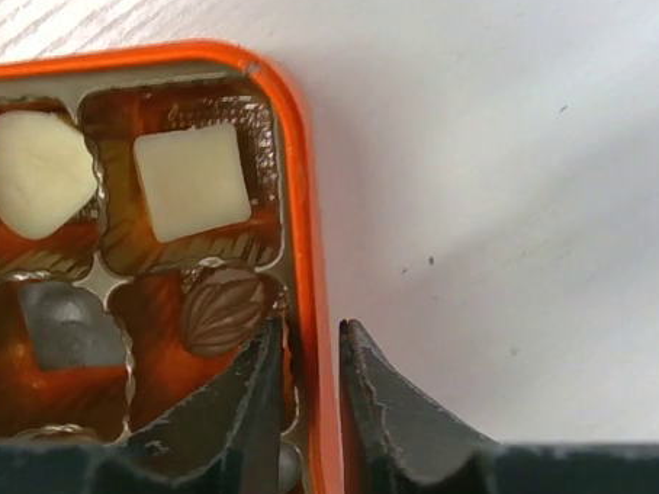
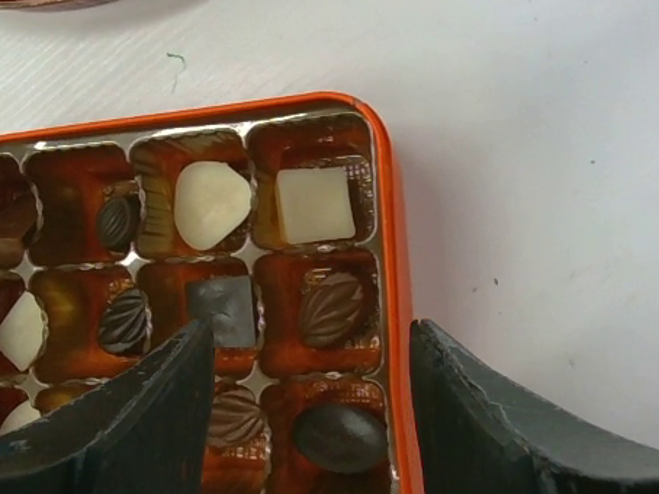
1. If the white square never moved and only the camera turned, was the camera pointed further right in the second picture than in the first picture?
No.
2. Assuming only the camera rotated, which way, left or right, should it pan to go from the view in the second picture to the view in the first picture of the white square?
Right.
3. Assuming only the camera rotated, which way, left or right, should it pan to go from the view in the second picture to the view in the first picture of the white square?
Right.
